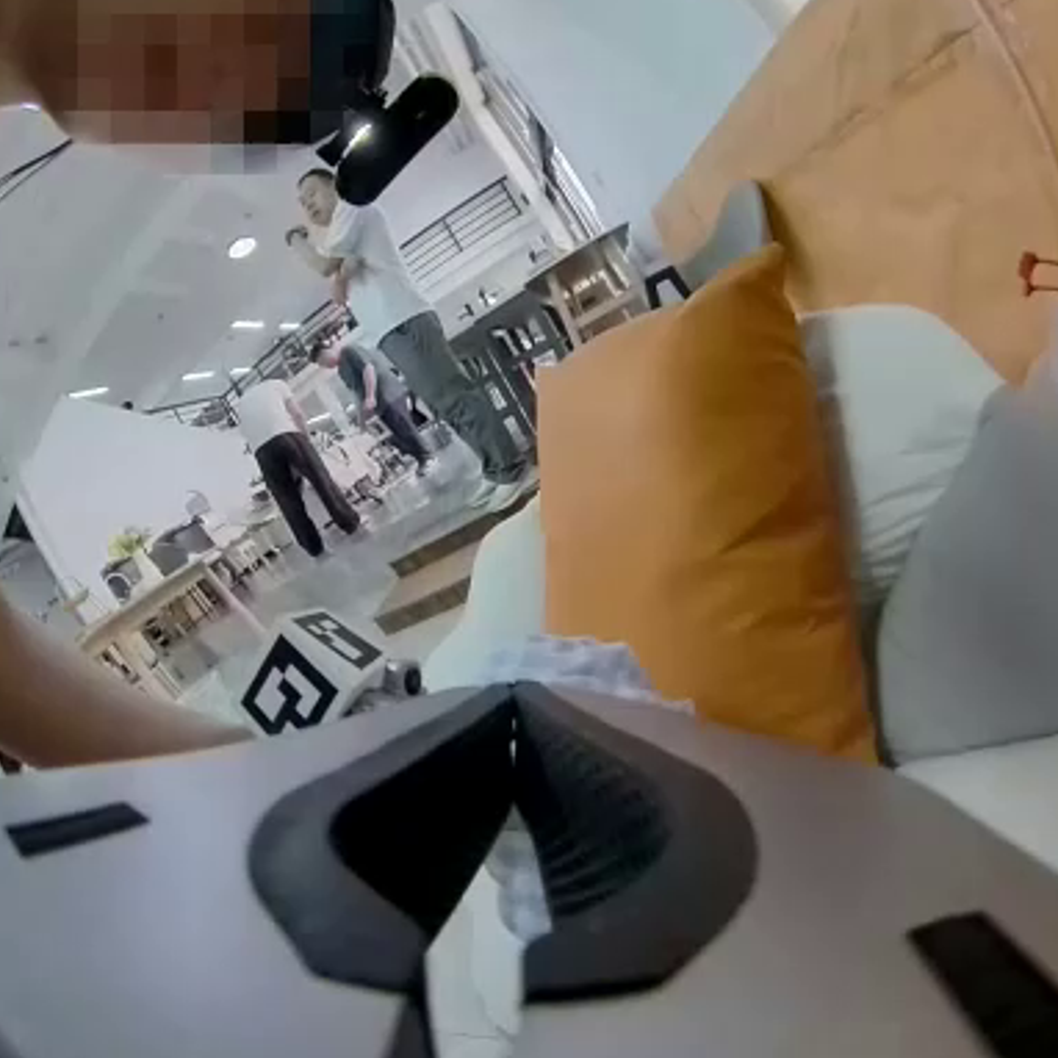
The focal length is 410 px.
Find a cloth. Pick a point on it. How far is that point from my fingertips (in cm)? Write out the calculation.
Where the fingertips would meet: at (482, 682), depth ≈ 10.7 cm
Cloth: at (416, 344), depth ≈ 164.3 cm
Ahead = object depth - fingertip depth = 164.3 - 10.7 = 153.6 cm
Right of the fingertips ≈ -37.1 cm
Down from the fingertips ≈ -63.9 cm
Distance = √(ahead² + right² + down²) = √(153.6² + (-37.1)² + (-63.9)²) = 170.4 cm
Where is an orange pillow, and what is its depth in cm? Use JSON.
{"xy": [693, 547], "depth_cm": 34.7}
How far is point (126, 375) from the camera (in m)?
4.701
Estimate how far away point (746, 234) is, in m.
0.940
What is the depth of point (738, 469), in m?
0.340
